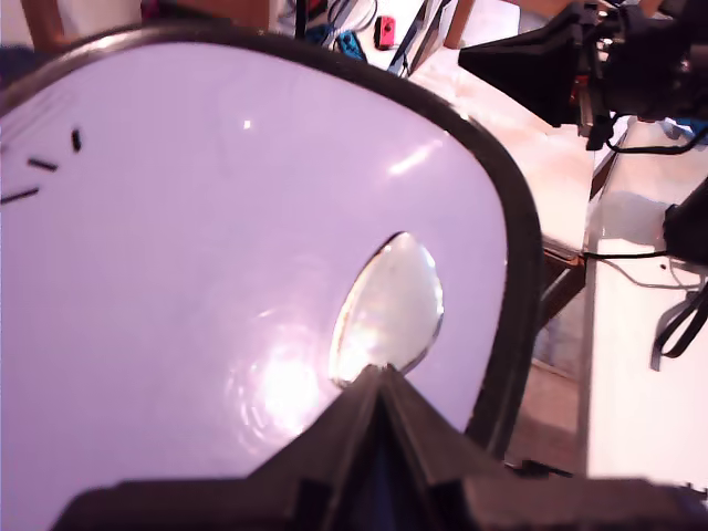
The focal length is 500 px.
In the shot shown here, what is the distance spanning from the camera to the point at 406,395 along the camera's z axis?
0.111 metres

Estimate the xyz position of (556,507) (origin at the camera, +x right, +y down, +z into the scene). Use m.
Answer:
(0.021, 0.026, 0.053)

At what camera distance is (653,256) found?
446mm

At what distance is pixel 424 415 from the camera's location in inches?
3.95

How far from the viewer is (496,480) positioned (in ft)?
0.187

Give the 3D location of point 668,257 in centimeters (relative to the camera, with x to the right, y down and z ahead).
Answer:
(27.6, -0.6, 44.8)

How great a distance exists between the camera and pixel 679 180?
50.2 cm

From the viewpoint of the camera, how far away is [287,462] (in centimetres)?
8.4

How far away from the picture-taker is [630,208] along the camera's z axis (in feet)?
1.558

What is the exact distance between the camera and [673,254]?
0.450m

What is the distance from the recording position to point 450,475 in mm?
78

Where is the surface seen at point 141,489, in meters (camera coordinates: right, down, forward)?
(-0.025, 0.026, 0.058)
